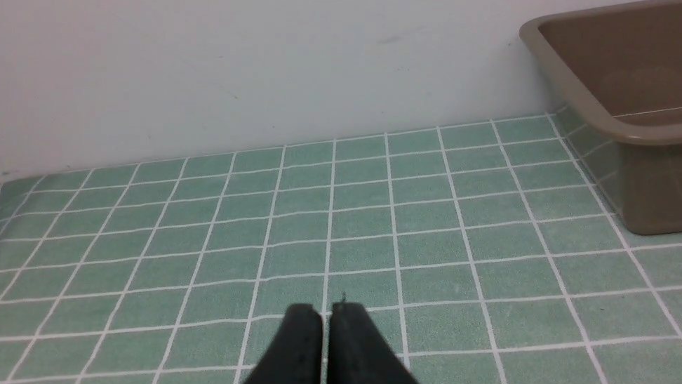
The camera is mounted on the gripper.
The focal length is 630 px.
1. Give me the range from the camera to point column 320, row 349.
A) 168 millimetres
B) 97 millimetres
B
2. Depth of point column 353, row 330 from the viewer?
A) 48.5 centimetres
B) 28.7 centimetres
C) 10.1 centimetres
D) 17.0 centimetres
C
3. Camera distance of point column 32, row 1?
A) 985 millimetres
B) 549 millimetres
B
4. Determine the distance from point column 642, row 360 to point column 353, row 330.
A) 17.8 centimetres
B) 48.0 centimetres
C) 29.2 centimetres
C
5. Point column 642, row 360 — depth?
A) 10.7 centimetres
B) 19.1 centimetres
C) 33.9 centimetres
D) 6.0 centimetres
C
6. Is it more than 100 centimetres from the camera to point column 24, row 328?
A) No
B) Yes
A
